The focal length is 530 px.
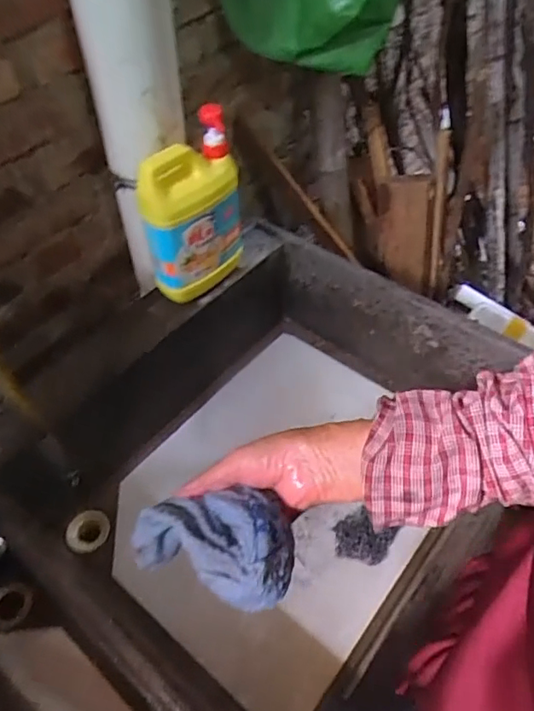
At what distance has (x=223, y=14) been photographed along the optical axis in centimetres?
73.0

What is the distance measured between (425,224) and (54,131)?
76.6 centimetres

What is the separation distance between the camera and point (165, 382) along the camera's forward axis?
3.391 feet

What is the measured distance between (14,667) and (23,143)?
616 mm

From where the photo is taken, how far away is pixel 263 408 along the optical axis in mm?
823

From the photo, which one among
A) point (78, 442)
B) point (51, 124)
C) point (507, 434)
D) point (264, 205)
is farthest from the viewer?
point (264, 205)

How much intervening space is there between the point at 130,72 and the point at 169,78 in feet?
0.15

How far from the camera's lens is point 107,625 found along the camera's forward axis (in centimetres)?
51.9

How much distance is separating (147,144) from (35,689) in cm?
65.1

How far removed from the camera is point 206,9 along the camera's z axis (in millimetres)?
738

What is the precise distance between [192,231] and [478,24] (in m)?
1.27

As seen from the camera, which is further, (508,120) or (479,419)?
(508,120)

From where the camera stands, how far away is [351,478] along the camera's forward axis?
38.4cm

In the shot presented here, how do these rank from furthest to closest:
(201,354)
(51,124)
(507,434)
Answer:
(201,354), (51,124), (507,434)

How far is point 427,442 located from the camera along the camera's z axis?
1.182 feet

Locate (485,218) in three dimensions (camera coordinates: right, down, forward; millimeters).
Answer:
(505, -316, 1234)

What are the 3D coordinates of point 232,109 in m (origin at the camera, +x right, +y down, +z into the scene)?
(-0.057, -0.405, 0.880)

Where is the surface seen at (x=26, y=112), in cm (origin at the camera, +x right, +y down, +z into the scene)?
(-28.1, -28.5, 62.5)

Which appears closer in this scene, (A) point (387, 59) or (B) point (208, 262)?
(B) point (208, 262)

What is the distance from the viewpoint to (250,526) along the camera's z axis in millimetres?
359

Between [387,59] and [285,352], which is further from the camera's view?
[387,59]

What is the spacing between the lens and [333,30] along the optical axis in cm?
68.3

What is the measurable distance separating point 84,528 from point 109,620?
0.725 feet
